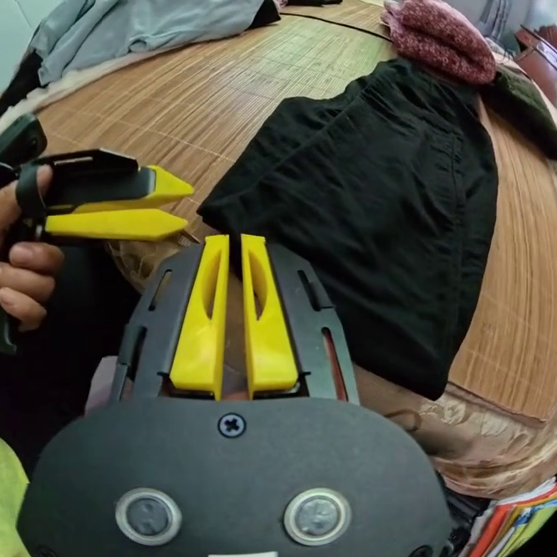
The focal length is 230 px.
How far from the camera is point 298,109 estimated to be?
0.247m

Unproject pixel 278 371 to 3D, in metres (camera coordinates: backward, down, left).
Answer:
(-0.067, 0.027, -0.001)

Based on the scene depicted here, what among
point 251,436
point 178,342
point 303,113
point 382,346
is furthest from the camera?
point 303,113

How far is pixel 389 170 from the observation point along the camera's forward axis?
8.93 inches

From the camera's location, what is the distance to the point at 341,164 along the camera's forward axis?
0.230 m

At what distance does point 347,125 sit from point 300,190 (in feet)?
0.400

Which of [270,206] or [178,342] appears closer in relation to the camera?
[178,342]

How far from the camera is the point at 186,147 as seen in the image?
0.245 metres

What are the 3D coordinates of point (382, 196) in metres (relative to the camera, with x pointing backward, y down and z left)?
(-0.215, -0.078, -0.106)

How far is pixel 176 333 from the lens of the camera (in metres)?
0.069

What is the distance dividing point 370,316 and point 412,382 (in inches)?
2.81

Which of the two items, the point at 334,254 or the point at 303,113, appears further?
the point at 303,113

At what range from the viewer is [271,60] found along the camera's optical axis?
32.3 centimetres

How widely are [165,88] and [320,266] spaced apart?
0.403m

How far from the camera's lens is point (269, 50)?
337 mm

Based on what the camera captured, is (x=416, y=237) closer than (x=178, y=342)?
No

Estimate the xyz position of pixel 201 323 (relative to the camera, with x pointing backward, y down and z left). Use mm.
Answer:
(-74, 15, 25)

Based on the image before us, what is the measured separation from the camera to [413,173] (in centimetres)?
22.2

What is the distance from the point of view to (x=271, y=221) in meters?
0.197

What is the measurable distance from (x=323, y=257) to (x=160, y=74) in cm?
46.8

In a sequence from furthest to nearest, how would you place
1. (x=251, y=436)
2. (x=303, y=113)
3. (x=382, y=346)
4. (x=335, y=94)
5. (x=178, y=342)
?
(x=335, y=94)
(x=303, y=113)
(x=382, y=346)
(x=178, y=342)
(x=251, y=436)

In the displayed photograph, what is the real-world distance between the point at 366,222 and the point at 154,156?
0.849 feet

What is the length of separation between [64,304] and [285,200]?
0.269m
